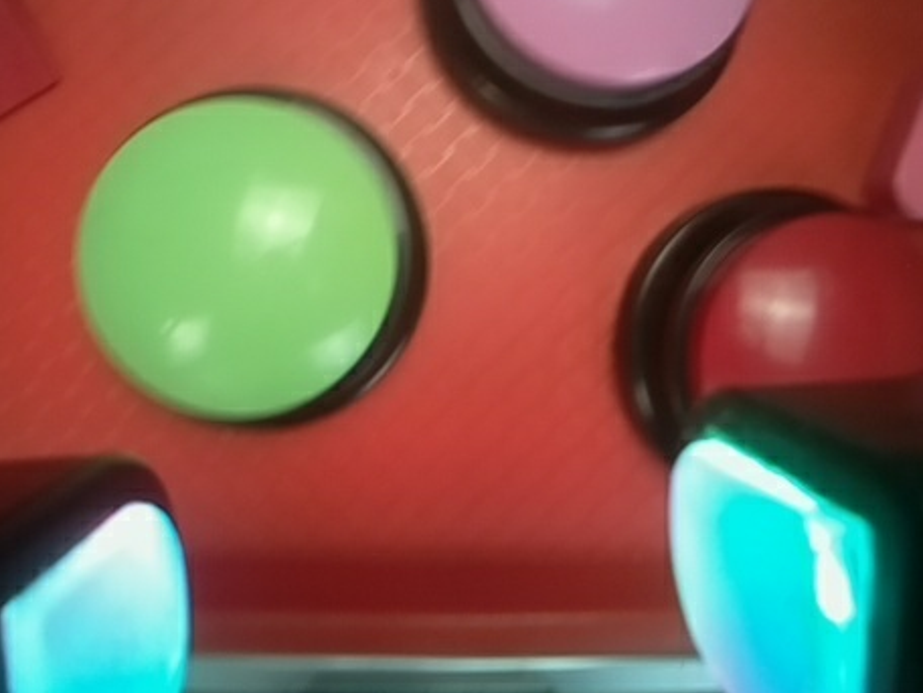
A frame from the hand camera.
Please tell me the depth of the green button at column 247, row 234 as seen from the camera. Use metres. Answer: 0.140 metres
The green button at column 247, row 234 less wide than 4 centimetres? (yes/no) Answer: No
